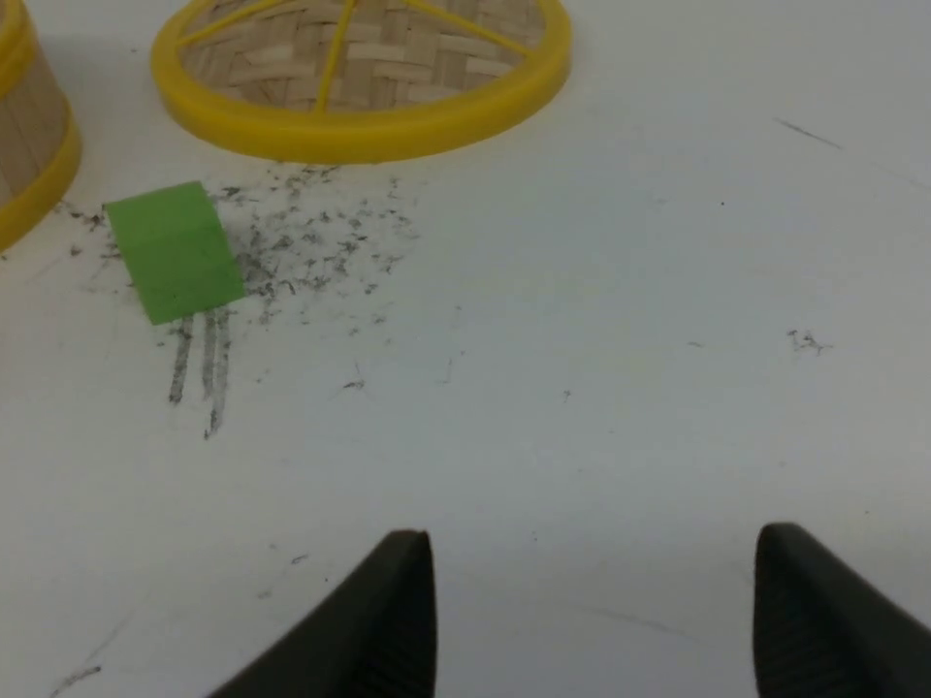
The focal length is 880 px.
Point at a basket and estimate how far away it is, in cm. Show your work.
Position in the image: (306, 80)
Opposite edges: (157, 81), (563, 81)
Size in pixels = 563 − 157 = 406 px
Actual size ≈ 20.0 cm
Distance = focal length × actual size ÷ size in pixels = 880 × 20.0 ÷ 406 = 43.3 cm
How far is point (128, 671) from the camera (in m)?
0.227
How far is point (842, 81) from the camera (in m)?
0.463
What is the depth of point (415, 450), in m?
0.282
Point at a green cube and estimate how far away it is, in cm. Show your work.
Position in the image: (164, 221)
Opposite edges: (155, 191), (196, 311)
Size in pixels = √((196 − 155)² + (311 − 191)²) = 127 px
Actual size ≈ 4.6 cm
Distance = focal length × actual size ÷ size in pixels = 880 × 4.6 ÷ 127 = 31.9 cm
